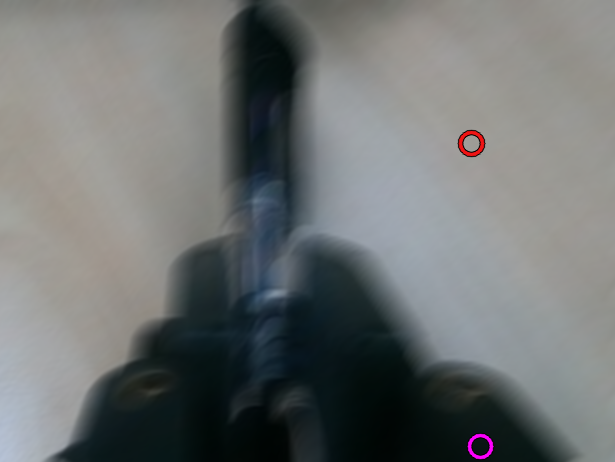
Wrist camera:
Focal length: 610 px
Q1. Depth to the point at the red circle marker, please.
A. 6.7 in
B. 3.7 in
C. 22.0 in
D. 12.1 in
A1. A

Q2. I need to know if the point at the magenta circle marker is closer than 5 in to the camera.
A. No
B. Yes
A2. B

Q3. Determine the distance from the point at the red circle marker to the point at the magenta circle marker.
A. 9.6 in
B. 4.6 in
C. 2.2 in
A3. B

